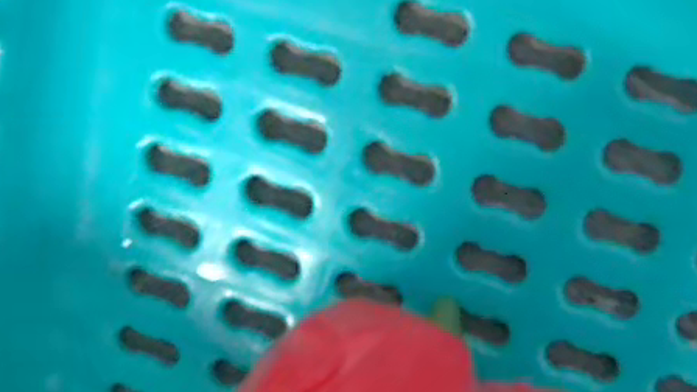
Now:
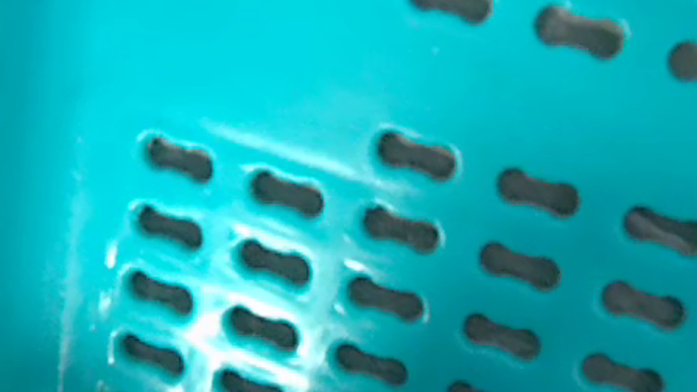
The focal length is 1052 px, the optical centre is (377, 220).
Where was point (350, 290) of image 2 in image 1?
[365, 155]
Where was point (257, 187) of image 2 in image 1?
[276, 56]
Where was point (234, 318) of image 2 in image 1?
[250, 187]
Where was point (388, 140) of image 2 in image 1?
[404, 8]
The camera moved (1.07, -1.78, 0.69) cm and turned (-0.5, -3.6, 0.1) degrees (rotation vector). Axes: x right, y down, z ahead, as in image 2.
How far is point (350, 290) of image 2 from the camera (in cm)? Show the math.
Match in image 1: (365, 155)
Lens distortion: small
With the camera's turn undone = (365, 155) rotated by (0.5, 3.6, -0.1) degrees = (431, 146)
Disparity in y = 146 - 290 = -144 px
Pixels from centre = 146 - 220 = -74 px
Depth = (focal length * move down - pixels from centre * move ahead) / disparity = (1052 * (-1.78) - (-74) * 0.69) / (-144) = (-1872.56 - (-51.06)) / (-144) = -1821.5 / (-144) = 12.6 cm
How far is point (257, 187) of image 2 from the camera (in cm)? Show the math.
Match in image 1: (276, 56)
Lens distortion: small, but non-square pixels can throw off triangulation
Depth by eye: about 13.6 cm
